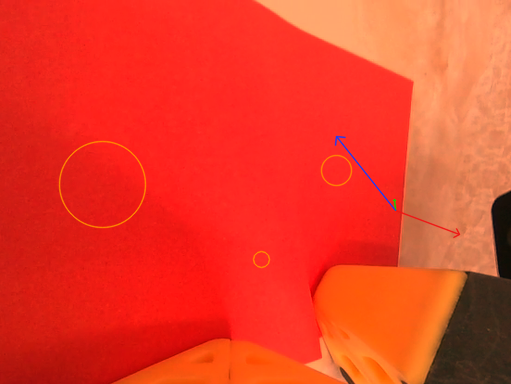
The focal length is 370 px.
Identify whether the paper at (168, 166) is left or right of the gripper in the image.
left

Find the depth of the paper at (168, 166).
7.5 cm

